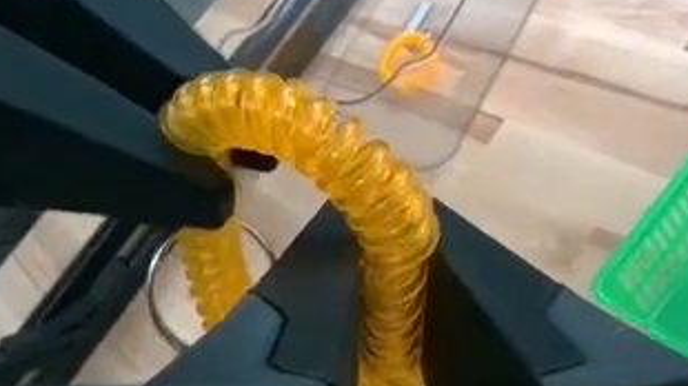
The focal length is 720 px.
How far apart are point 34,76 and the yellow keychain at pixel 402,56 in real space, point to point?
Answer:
50.2 centimetres
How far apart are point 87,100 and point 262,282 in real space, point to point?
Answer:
3.8 centimetres
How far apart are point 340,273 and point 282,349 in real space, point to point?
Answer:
1.7 centimetres
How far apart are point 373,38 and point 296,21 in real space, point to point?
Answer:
8.1 centimetres
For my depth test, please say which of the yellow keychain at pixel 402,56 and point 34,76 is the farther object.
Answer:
the yellow keychain at pixel 402,56
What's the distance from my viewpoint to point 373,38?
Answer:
60.9 centimetres
